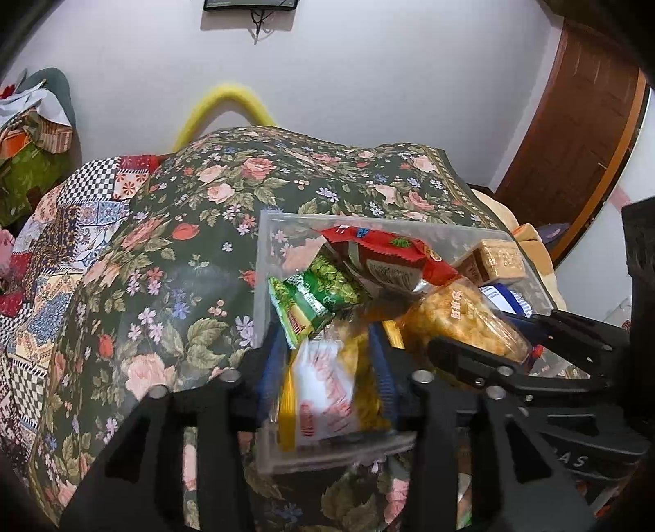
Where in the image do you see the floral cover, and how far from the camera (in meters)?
(172,254), 0.199 meters

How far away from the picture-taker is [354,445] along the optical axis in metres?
0.09

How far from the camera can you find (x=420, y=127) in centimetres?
132.3

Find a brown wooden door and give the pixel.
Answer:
(581, 135)

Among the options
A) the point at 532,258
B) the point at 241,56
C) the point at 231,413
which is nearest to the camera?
the point at 231,413

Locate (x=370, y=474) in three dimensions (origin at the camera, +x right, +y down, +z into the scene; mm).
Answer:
(29, 144, 127)

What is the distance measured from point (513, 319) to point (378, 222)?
0.403 ft

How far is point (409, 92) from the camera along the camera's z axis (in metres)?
1.12

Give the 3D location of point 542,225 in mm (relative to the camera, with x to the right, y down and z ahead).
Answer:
(1641, -300, 1389)

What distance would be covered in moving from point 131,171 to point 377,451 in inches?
30.15

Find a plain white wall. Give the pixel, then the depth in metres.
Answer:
[369, 82], 1.042 metres

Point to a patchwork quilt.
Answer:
(62,254)

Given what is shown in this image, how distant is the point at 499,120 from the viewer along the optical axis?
135.0 centimetres

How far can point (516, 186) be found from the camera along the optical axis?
5.188 feet

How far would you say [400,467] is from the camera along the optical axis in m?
0.13

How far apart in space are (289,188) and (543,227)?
5.962 ft

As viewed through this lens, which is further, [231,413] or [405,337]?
[405,337]

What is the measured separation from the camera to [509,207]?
1.69 meters

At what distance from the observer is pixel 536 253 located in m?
0.32

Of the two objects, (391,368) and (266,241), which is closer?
(391,368)

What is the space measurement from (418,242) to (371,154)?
46.0 cm
